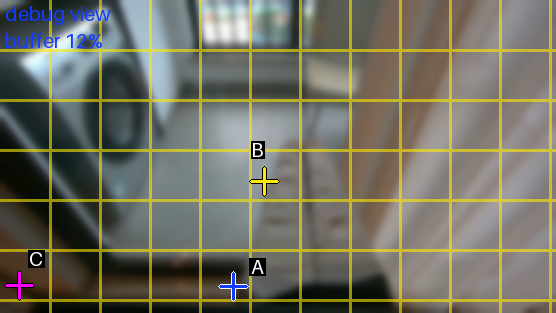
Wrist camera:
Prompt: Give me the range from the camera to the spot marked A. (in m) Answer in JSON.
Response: {"answer_m": 1.048}

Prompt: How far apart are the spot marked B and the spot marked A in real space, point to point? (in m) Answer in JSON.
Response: {"answer_m": 0.523}

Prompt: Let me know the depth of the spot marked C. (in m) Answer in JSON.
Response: {"answer_m": 0.972}

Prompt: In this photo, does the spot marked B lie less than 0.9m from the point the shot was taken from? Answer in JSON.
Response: {"answer": false}

